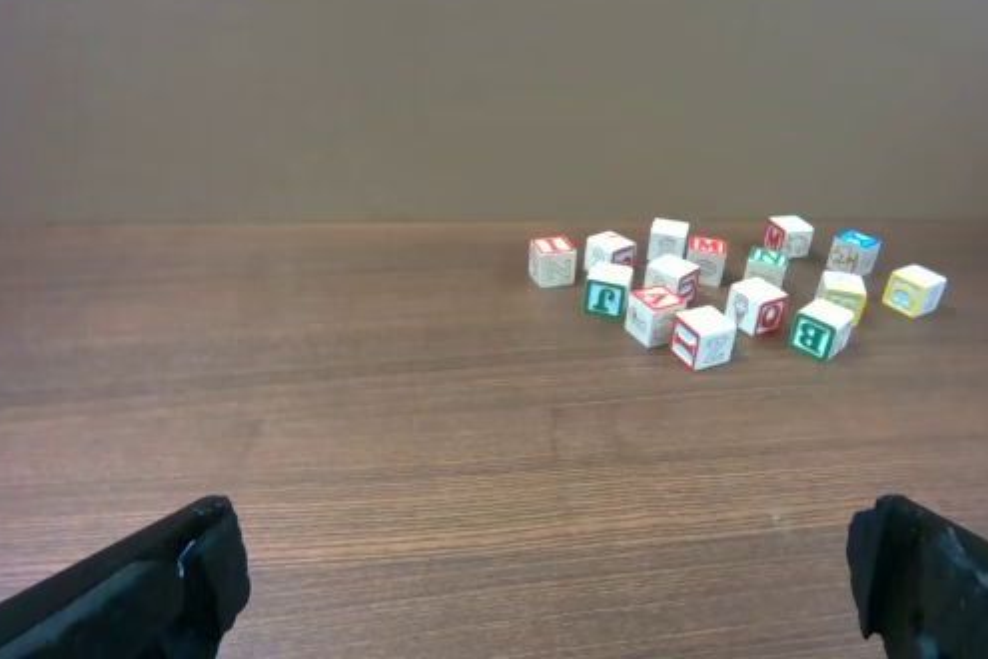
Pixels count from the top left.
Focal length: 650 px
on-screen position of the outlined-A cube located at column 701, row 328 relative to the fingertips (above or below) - above
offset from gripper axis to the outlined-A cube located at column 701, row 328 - 0.093 m to the right, then 0.130 m down
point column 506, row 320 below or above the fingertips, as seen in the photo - above
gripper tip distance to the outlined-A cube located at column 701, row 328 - 0.340 m
